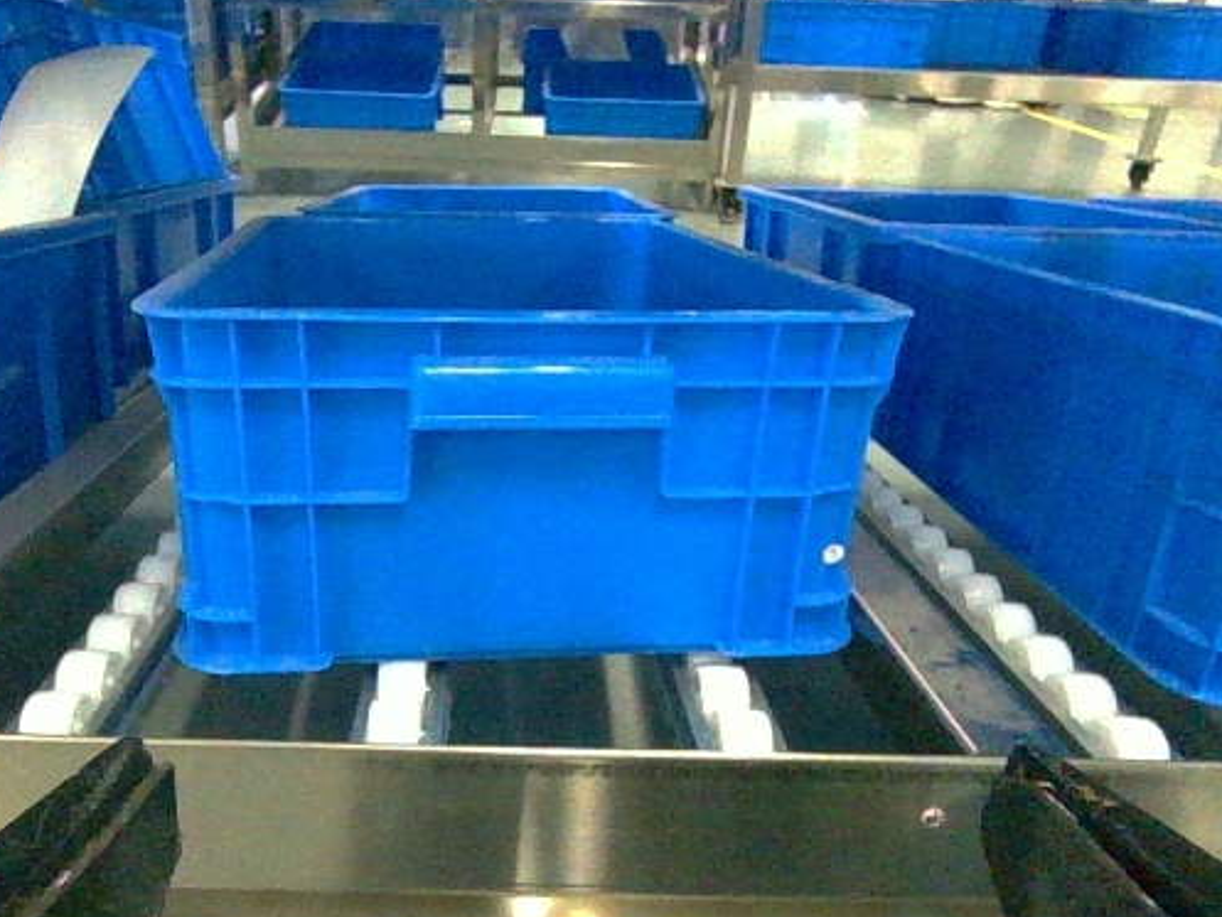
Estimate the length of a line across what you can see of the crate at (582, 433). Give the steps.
Actual span ~ 28.7 cm
Edges: (172, 447), (865, 425)
Apparent span = sqrt((865 - 172)**2 + (447 - 425)**2) = 693 px
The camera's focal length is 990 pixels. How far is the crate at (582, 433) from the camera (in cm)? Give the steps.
Depth = focal length * actual span / apparent span = 990 * 28.7 / 693 = 41.0 cm
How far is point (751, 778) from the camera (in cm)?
35.8
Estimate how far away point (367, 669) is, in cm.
45.6
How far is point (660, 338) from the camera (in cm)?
38.8
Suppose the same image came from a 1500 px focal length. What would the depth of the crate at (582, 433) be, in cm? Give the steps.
Depth = focal length * actual span / apparent span = 1500 * 28.7 / 693 = 62.1 cm
